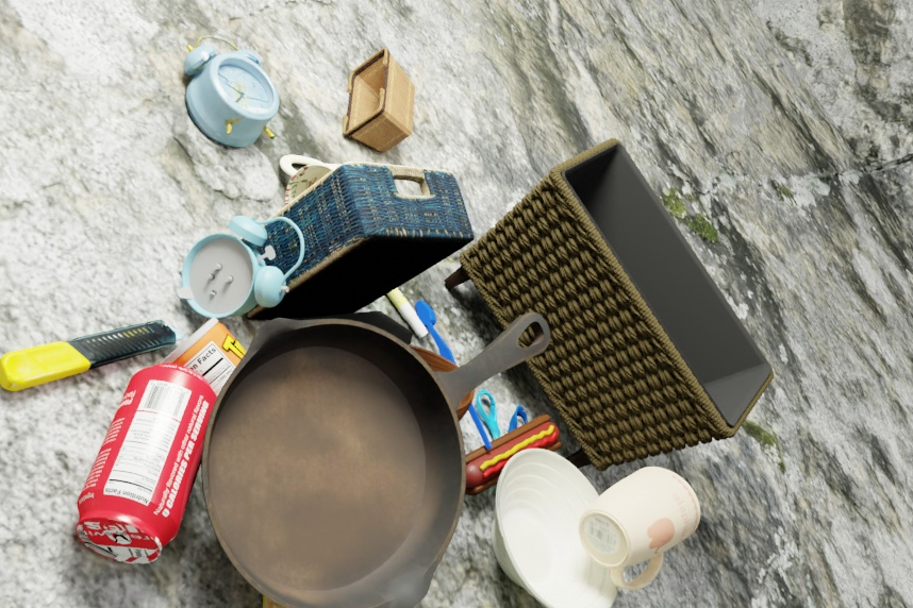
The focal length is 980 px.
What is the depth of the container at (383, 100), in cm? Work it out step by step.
Edge pixels: (382, 49), (382, 152)
Real span parallel to the image plane: about 12.2 cm
Span in pixels = 152 - 49 = 103 px
Distance from the camera = focal length * real span / span in pixels = 980 * 12.2 / 103 = 116.1 cm
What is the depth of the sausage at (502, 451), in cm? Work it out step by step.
Edge pixels: (465, 478), (558, 427)
Real span parallel to the image plane: about 11.0 cm
Span in pixels = sqrt((558 - 465)^2 + (478 - 427)^2) = 106 px
Distance from the camera = focal length * real span / span in pixels = 980 * 11.0 / 106 = 101.7 cm
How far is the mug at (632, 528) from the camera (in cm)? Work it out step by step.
Edge pixels: (597, 564), (684, 478)
Real span parallel to the image plane: about 12.2 cm
Span in pixels = sqrt((684 - 597)^2 + (564 - 478)^2) = 122 px
Distance from the camera = focal length * real span / span in pixels = 980 * 12.2 / 122 = 98.0 cm
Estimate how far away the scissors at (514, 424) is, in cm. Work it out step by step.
Edge pixels: (481, 389), (482, 490)
Real span parallel to the image plane: about 10.9 cm
Span in pixels = sqrt((482 - 481)^2 + (490 - 389)^2) = 101 px
Distance from the camera = focal length * real span / span in pixels = 980 * 10.9 / 101 = 105.8 cm
